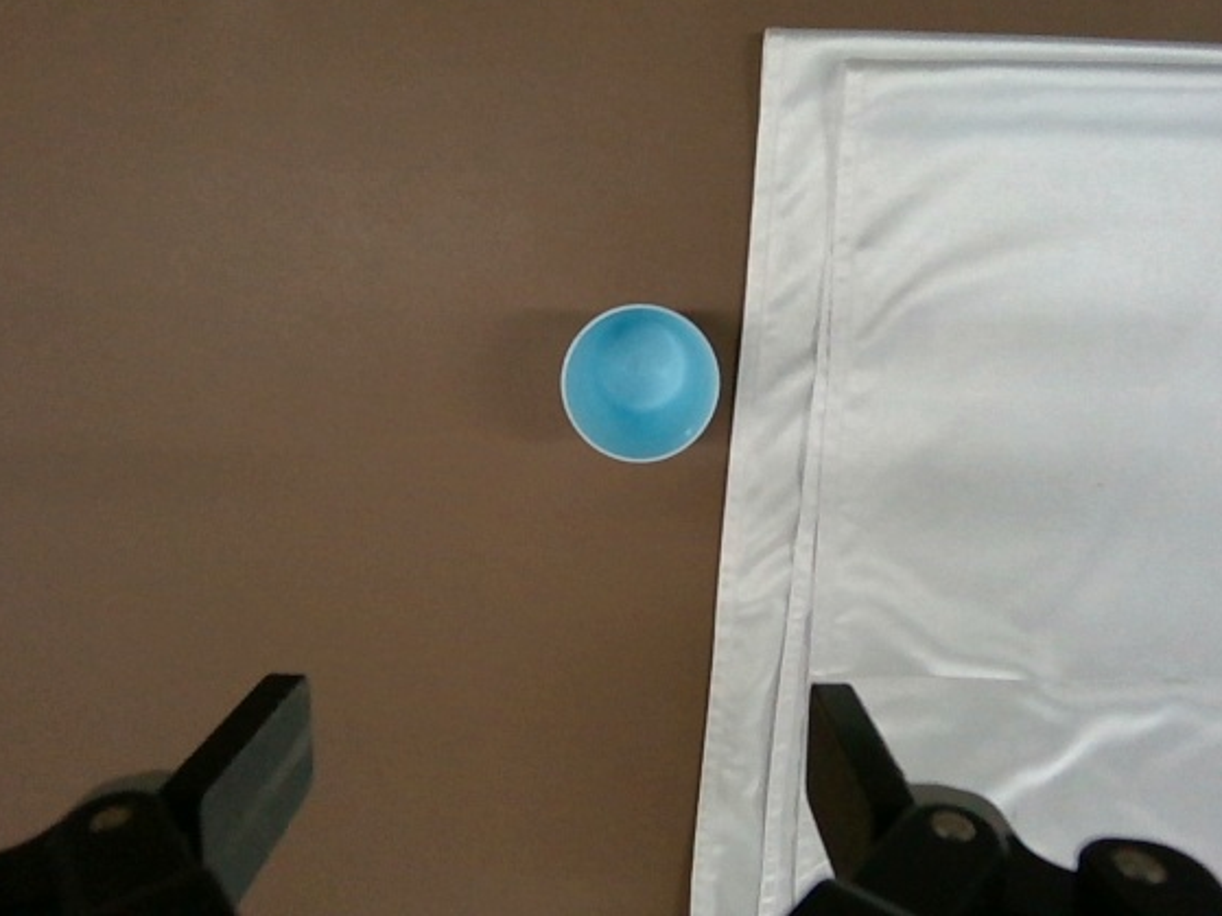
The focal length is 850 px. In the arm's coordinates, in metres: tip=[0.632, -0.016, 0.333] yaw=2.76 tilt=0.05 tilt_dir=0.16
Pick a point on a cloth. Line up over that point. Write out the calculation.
Cloth: at (1017, 499)
Where the gripper would land: (620, 442)
Gap right in the picture ≈ 0.232 m
Gap up in the picture ≈ -0.038 m
Picture right, in the arm's axes = (cos(yaw), sin(yaw)) = (cos(2.76), sin(2.76)) = (-0.928, 0.372)
Picture up, in the arm's axes = (-sin(yaw), cos(yaw)) = (-0.372, -0.928)
Move = gap right × picture right + gap up × picture up = 0.232 × (-0.928, 0.372) + (-0.038) × (-0.372, -0.928) = (-0.201, 0.122) m
Goal = tip + move = (0.632, -0.016) + (-0.201, 0.122) = (0.431, 0.106) m
Length of the move = √((-0.201)² + 0.122²) = 0.235 m
Already lined up (within 0.02 m)? 0.235 ≥ 0.02, so no
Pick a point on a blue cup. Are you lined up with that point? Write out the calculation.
Blue cup: at (639, 381)
Where the gripper would land: (620, 442)
Gap right in the picture ≈ 0.011 m
Gap up in the picture ≈ 0.036 m
Picture right, in the arm's axes = (cos(yaw), sin(yaw)) = (cos(2.76), sin(2.76)) = (-0.928, 0.372)
Picture up, in the arm's axes = (-sin(yaw), cos(yaw)) = (-0.372, -0.928)
Move = gap right × picture right + gap up × picture up = 0.011 × (-0.928, 0.372) + 0.036 × (-0.372, -0.928) = (-0.024, -0.029) m
Goal = tip + move = (0.632, -0.016) + (-0.024, -0.029) = (0.608, -0.045) m
Length of the move = √((-0.024)² + (-0.029)²) = 0.038 m
Lined up (within 0.02 m)? 0.038 ≥ 0.02, so no
